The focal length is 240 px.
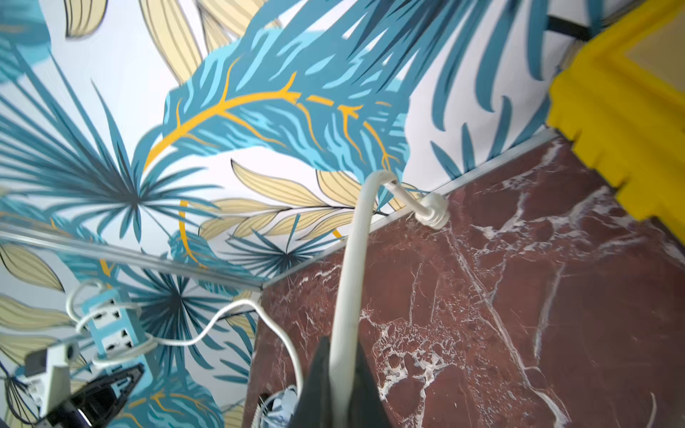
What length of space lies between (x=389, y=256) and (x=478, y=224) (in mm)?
185

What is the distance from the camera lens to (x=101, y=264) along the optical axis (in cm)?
72.3

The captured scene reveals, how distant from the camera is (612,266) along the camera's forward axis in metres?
0.270

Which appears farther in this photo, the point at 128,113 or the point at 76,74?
the point at 128,113

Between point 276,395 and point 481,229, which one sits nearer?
point 481,229

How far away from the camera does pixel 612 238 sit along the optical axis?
27.8 cm

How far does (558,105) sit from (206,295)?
1.022 meters

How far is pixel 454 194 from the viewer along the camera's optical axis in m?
0.449

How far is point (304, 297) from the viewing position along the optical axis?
70.7cm

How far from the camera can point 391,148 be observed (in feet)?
1.413

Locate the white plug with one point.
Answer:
(431, 215)

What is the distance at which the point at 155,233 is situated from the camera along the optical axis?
0.686 meters

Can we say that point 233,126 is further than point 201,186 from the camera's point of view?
No

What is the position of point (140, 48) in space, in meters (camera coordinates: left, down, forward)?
(0.254, -0.196, 0.310)

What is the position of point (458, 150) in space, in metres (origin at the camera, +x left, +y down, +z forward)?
(-0.218, -0.100, 0.429)

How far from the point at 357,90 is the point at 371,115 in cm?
4.5

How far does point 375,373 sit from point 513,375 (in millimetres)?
229

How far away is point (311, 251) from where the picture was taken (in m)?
0.753
